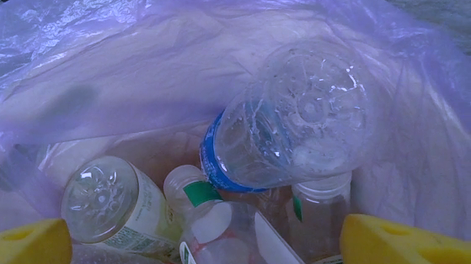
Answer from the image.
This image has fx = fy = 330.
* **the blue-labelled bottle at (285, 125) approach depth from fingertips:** 76 millimetres
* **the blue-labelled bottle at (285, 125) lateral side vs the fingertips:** right
